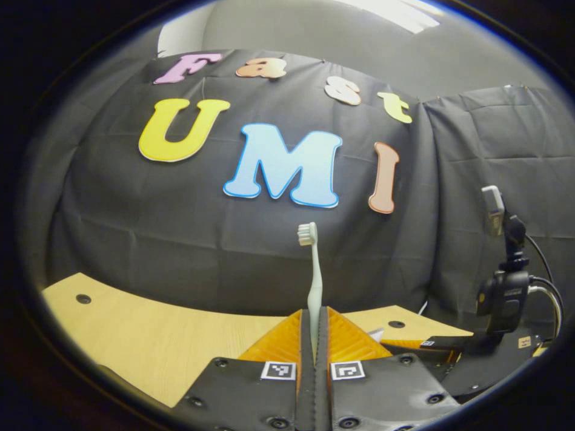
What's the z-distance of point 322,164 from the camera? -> Measured from the camera, point 322,164 is 73.3 centimetres away.
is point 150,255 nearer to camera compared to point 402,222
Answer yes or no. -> yes
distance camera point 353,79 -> The distance between the camera and point 353,79 comes out to 80.3 centimetres.
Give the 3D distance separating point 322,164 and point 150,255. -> The 3D distance between point 322,164 and point 150,255 comes to 74.7 centimetres.
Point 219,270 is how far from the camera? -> The distance between the camera and point 219,270 comes out to 60.5 centimetres.
